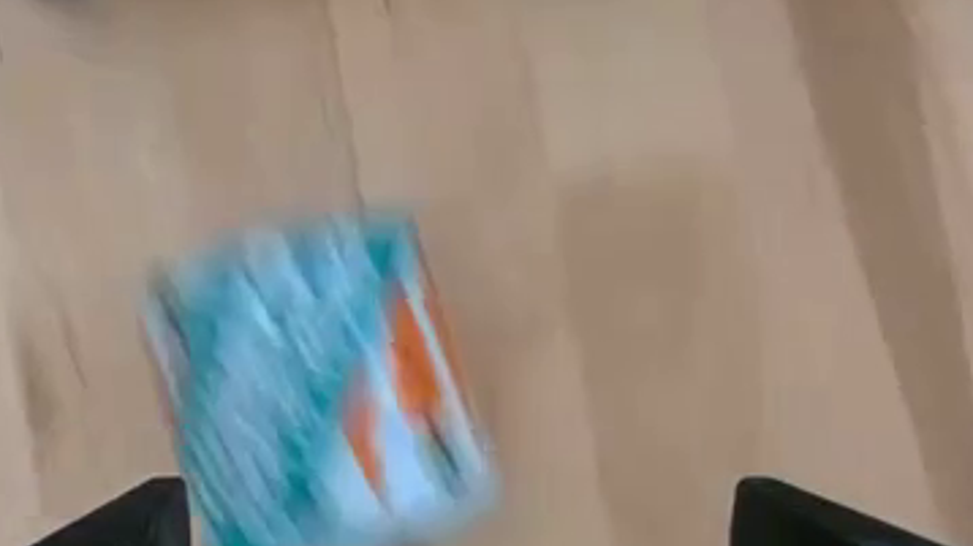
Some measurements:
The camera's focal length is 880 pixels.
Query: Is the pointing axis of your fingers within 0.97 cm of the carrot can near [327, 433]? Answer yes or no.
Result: no
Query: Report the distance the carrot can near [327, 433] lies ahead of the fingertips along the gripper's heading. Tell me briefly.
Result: 4.0 cm more.
